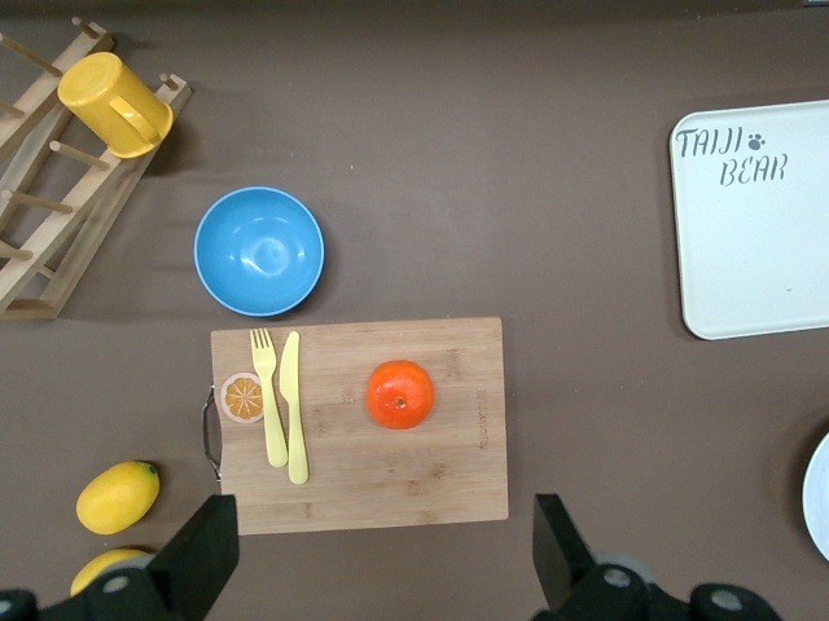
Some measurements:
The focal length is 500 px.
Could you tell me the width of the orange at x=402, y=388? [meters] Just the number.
0.071

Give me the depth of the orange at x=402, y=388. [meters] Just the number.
0.523

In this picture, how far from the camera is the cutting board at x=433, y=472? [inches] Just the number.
22.7

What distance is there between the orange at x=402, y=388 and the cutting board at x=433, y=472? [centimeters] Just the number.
12.3

